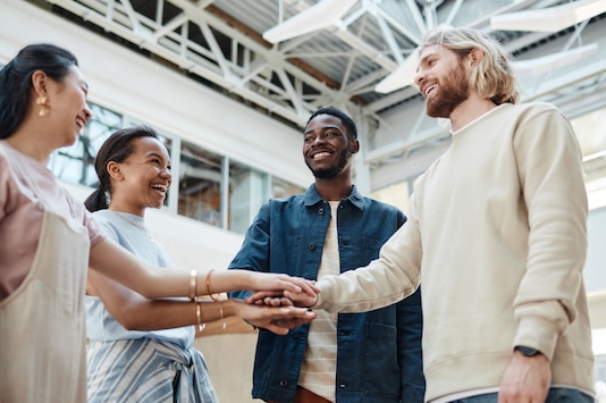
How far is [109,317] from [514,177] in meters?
1.16

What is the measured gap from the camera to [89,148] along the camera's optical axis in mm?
7968

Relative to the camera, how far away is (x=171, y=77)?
9.43m

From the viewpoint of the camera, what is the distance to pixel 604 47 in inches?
378

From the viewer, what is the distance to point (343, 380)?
2077 millimetres

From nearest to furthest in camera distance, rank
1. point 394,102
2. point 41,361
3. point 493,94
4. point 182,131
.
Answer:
1. point 41,361
2. point 493,94
3. point 182,131
4. point 394,102

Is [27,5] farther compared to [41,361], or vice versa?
[27,5]

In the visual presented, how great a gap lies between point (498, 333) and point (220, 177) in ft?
27.7

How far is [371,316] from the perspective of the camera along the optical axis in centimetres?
222

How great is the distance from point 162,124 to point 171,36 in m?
1.21

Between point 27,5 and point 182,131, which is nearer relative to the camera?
point 27,5

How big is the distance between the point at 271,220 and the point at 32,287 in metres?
1.25

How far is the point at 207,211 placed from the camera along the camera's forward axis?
368 inches

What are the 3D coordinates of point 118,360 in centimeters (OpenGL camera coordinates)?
(-51, -44, -181)

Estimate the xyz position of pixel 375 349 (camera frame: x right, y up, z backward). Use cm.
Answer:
(23, -48, -217)

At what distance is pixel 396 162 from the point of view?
11.8 m

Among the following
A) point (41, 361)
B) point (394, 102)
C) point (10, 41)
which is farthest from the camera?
point (394, 102)

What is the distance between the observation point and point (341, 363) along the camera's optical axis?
211 centimetres

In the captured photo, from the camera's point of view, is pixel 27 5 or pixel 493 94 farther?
pixel 27 5

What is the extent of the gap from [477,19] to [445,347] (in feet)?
28.6

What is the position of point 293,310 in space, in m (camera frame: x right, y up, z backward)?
(-0.03, -0.32, -1.95)

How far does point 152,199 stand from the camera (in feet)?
7.27

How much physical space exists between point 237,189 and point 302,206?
7561 mm
